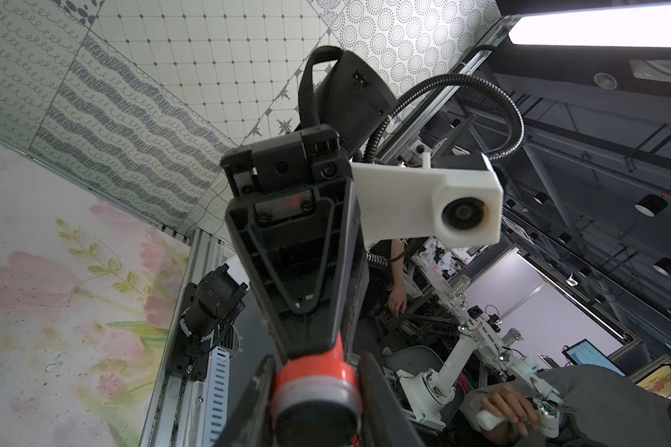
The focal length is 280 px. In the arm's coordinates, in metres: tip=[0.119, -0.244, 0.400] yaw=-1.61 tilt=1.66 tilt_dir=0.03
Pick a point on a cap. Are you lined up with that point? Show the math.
Cap: at (315, 423)
Going straight down, the gripper lands at: (318, 371)
Offset right in the image ≈ -0.004 m
Offset up in the image ≈ -0.020 m
Image right, in the arm's axes = (cos(yaw), sin(yaw)) = (cos(-1.61), sin(-1.61)) = (-0.039, -0.999)
Image up, in the arm's axes = (-sin(yaw), cos(yaw)) = (0.999, -0.039)
Move = offset right × image right + offset up × image up = -0.004 × (-0.039, -0.999) + (-0.020) × (0.999, -0.039) = (-0.020, 0.005) m
Goal = tip + move = (0.119, -0.244) + (-0.020, 0.005) = (0.099, -0.239) m
Distance to move = √((-0.020)² + 0.005²) = 0.021 m
Lined up (within 0.02 m)? 0.021 ≥ 0.02, so no
